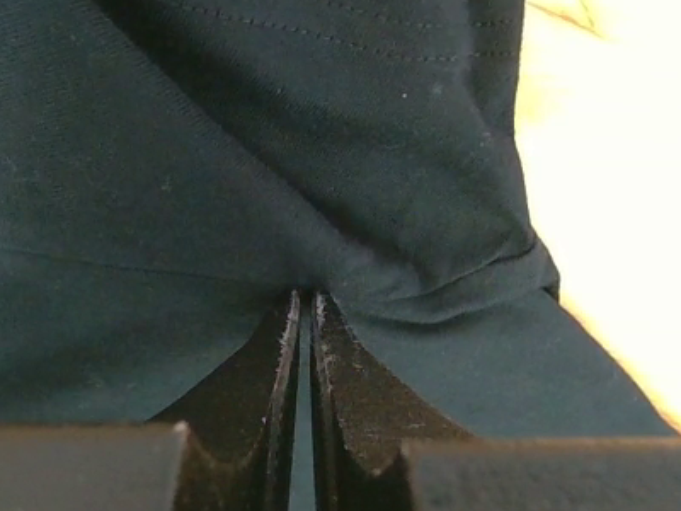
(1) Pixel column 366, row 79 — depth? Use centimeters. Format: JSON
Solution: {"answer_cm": 12.5}
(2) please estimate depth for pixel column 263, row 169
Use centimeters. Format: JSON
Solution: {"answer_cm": 12.9}
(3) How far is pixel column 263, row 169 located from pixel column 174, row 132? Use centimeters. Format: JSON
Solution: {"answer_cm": 1.9}
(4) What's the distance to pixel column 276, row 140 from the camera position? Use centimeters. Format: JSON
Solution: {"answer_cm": 12.9}
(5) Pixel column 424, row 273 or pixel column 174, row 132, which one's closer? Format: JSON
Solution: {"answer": "pixel column 174, row 132"}
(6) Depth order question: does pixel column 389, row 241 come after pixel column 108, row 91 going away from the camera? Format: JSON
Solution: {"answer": true}
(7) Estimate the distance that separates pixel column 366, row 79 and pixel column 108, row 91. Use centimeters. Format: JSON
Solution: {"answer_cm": 4.8}
